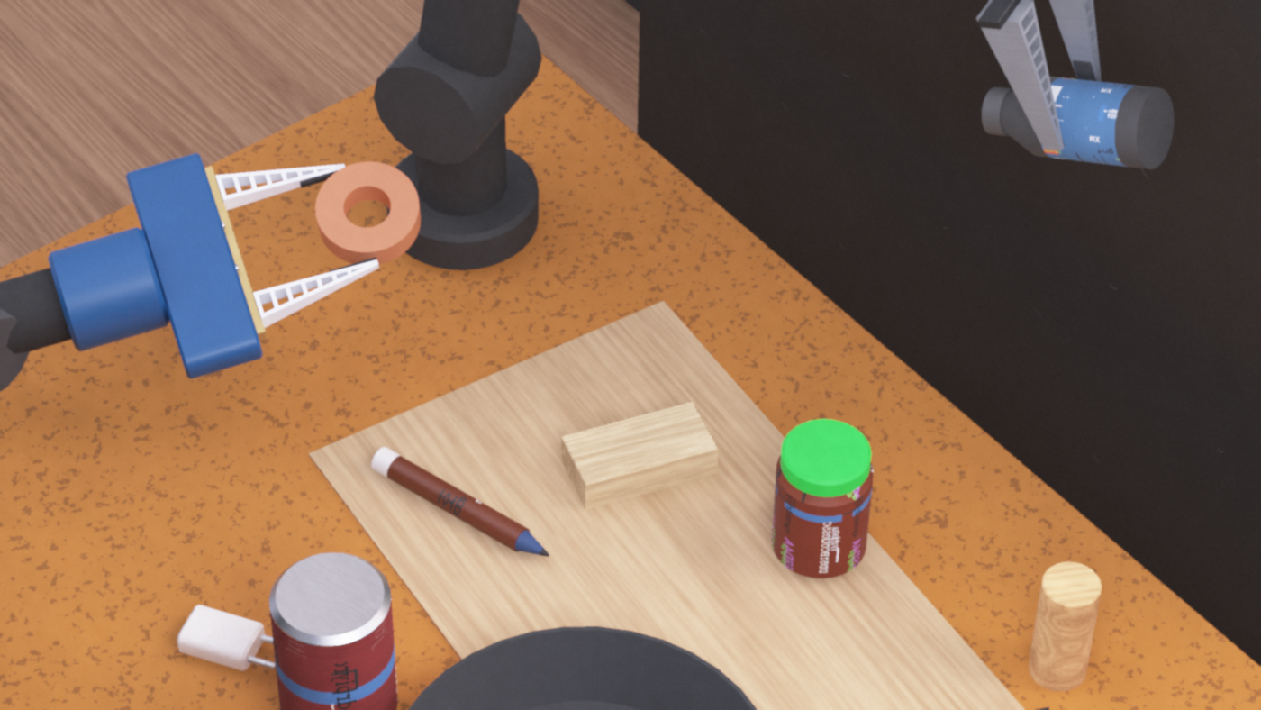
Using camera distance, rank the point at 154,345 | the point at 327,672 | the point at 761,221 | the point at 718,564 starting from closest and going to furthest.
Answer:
the point at 327,672
the point at 718,564
the point at 154,345
the point at 761,221

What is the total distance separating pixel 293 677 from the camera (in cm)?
199.7

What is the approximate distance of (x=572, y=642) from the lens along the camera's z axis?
6.731 ft

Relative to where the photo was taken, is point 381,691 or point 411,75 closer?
point 381,691

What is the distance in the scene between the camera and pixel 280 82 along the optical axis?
3.556 metres

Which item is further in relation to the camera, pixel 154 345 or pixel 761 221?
pixel 761 221

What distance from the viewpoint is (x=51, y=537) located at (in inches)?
85.08

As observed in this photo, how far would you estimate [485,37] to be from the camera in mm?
2207

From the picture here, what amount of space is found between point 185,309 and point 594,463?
28.9cm

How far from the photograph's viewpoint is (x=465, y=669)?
2.031 m

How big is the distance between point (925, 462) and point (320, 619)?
46.6 cm

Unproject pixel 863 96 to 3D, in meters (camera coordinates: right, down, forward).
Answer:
(0.174, -0.193, 2.446)

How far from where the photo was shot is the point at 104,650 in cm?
209.5

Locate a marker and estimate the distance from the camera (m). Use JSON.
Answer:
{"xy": [456, 502], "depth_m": 2.162}

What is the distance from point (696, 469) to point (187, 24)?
1.589 m

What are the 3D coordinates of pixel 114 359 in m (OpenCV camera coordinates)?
(-0.359, 0.003, 2.276)

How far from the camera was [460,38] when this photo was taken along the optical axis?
7.236 feet

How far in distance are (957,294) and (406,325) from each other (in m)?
0.436
